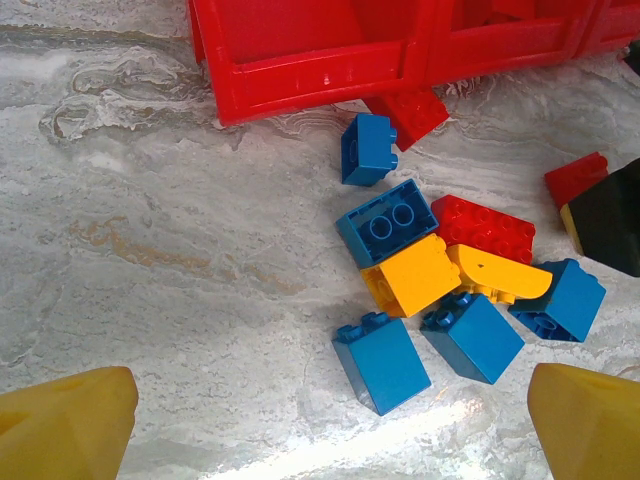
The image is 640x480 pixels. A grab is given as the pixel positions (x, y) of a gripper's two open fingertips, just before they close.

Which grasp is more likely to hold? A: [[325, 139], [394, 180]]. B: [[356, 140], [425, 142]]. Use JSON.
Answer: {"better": "A", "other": "finger_hits_object"}

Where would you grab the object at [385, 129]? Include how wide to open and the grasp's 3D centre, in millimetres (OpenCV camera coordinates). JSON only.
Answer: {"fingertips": [[326, 154], [400, 160]], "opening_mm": 47, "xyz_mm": [24, -50, 237]}

